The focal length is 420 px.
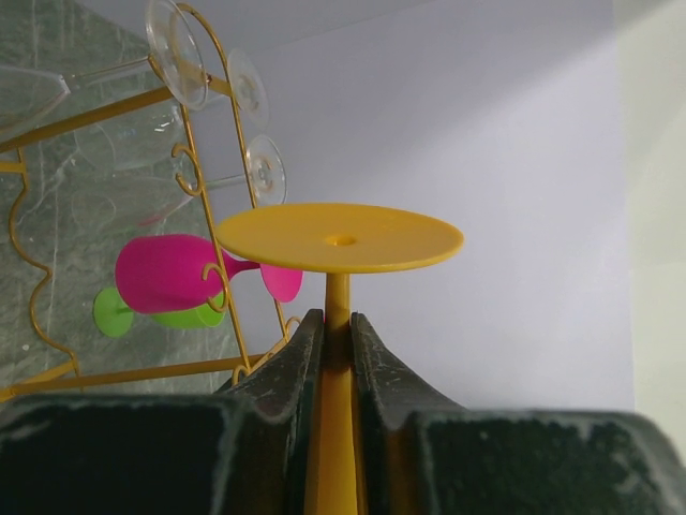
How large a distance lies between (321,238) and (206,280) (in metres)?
0.298

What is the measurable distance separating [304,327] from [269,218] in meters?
0.041

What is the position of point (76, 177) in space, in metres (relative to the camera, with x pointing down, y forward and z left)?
(-0.119, 0.596, 0.380)

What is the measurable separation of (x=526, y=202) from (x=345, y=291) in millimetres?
820

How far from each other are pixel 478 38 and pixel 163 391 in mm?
871

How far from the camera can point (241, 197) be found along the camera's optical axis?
96.0cm

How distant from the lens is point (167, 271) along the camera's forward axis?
392 mm

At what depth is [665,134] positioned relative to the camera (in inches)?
32.60

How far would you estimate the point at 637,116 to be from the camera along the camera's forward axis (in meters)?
0.830

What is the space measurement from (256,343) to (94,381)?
624 millimetres

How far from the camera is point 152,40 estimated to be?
247 millimetres

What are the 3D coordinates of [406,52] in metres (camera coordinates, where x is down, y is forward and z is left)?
(-0.421, 0.844, -0.131)

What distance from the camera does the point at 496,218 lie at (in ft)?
2.826

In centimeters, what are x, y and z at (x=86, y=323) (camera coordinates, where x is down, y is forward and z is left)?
(8.7, 57.1, 35.1)

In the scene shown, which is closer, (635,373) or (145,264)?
(145,264)

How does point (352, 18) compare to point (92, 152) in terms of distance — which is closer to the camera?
point (92, 152)

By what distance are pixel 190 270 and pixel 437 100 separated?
655 mm

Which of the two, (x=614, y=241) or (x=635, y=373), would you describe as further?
(x=635, y=373)

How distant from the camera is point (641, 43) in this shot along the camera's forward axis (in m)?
0.803

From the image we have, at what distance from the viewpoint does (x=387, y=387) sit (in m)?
0.075

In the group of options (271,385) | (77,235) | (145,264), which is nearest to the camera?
(271,385)

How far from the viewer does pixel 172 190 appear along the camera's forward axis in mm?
403

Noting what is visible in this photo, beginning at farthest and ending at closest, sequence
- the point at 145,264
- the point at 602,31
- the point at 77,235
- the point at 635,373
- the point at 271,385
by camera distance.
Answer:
the point at 635,373 > the point at 602,31 > the point at 77,235 > the point at 145,264 > the point at 271,385
